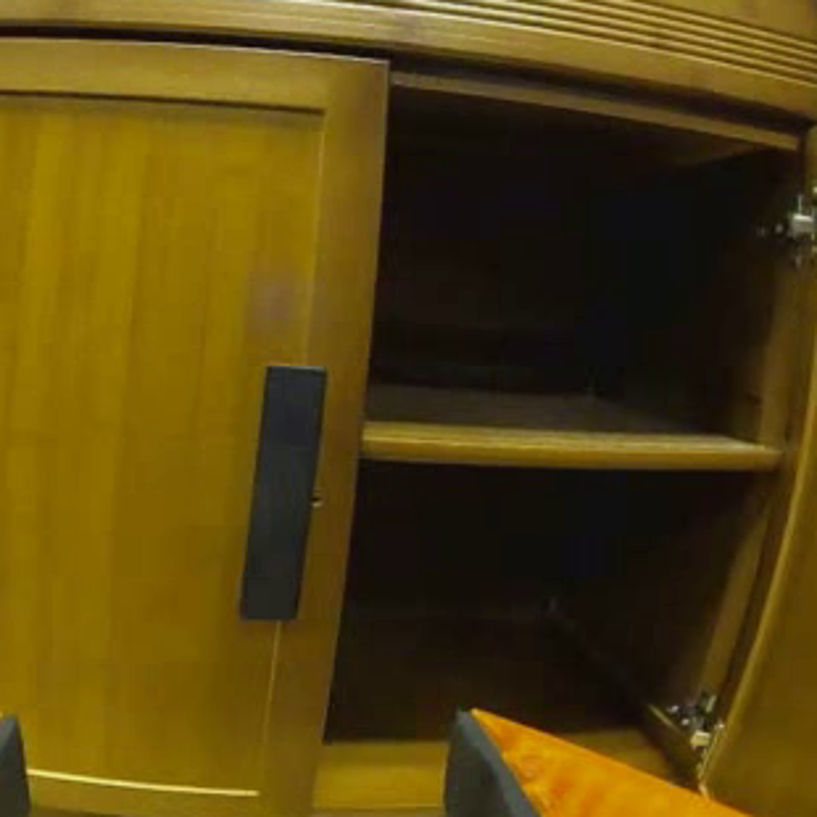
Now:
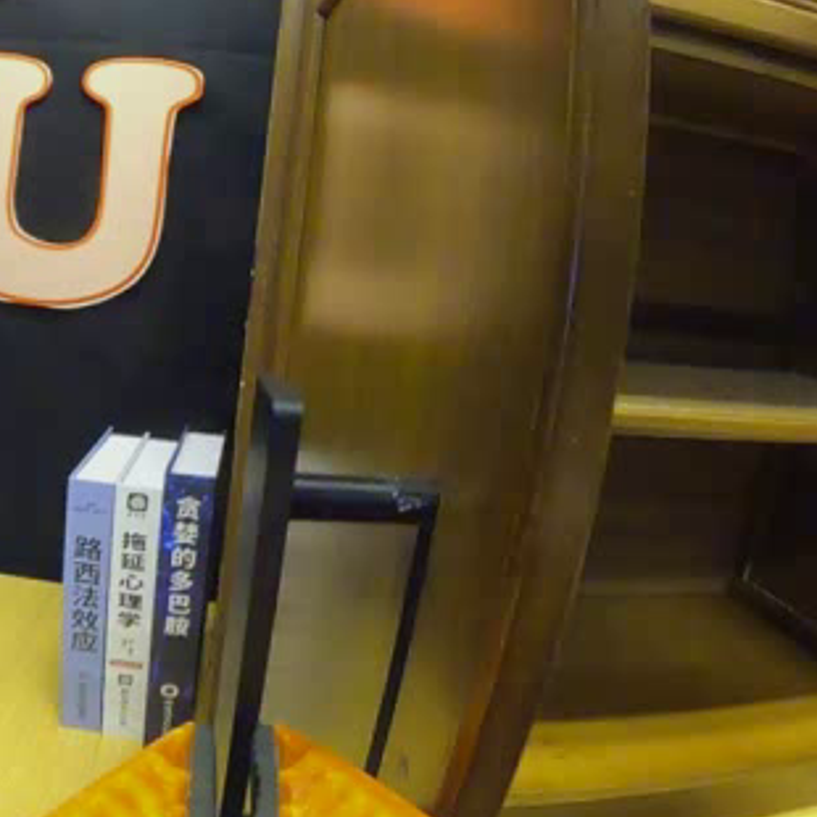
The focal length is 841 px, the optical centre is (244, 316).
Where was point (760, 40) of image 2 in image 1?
[342, 45]
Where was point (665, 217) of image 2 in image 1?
[426, 239]
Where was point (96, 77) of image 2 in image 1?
out of view
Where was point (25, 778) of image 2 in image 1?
out of view
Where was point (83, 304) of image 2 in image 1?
out of view
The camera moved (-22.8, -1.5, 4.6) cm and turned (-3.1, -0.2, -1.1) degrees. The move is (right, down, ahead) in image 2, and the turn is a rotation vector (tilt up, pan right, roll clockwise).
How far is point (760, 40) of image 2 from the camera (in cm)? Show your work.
In image 1: (342, 45)
Lens distortion: too large to triangulate
Estimated depth ≈ 37.9 cm
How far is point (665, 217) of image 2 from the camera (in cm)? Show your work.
In image 1: (426, 239)
Lens distortion: too large to triangulate
Estimated depth ≈ 74.2 cm
